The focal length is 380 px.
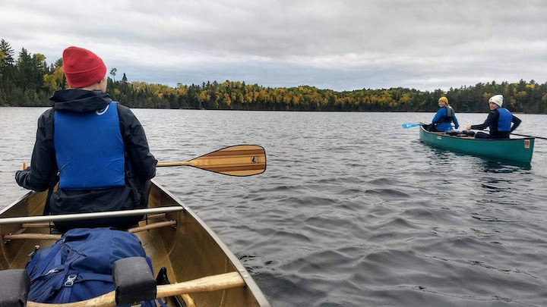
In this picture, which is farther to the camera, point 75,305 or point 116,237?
point 116,237

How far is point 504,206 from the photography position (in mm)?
7789

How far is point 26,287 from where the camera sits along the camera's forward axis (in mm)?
1831

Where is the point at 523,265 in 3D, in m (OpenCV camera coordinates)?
(3.25, 1.47, 5.00)

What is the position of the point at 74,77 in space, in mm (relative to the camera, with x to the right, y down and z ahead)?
(-1564, -598, 3020)

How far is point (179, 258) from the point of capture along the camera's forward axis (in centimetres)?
422

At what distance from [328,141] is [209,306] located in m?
20.4

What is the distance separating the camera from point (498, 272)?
4.80 meters

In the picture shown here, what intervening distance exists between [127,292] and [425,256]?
14.7 ft

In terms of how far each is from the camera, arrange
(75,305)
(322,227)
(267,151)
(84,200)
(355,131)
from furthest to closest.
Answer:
(355,131) > (267,151) > (322,227) > (84,200) > (75,305)

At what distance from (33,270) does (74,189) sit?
0.96m

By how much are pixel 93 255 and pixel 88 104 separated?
1256 millimetres

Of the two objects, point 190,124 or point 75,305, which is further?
point 190,124

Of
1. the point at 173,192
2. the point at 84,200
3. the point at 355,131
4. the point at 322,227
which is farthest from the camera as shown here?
the point at 355,131

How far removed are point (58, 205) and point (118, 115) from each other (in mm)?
905

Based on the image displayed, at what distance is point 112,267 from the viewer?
2.00 meters

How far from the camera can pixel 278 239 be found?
6.05 m

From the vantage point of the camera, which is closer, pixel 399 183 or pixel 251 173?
pixel 251 173

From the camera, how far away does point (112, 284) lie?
7.07 feet

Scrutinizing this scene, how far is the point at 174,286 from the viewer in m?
2.21

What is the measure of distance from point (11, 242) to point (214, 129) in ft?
97.5

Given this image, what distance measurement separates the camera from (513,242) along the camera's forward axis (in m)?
5.80

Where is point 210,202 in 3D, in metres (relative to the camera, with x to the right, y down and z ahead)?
(-1.37, 1.06, 8.26)
